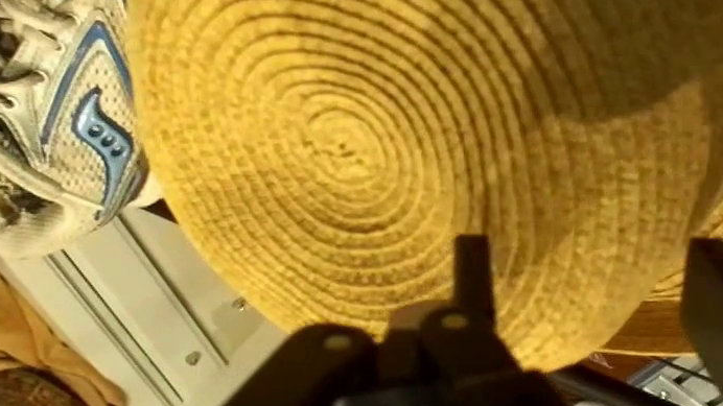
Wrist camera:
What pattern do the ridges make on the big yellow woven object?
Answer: Concentric rings, like a spiral
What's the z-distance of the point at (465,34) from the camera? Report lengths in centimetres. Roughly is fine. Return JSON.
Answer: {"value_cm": 15}
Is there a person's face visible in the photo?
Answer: No, no face is visible.
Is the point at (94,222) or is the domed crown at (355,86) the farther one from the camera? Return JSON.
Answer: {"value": "point at (94,222)"}
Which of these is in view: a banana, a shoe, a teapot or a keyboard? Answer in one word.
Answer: Shoe
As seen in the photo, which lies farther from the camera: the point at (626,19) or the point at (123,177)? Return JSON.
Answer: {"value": "point at (123,177)"}
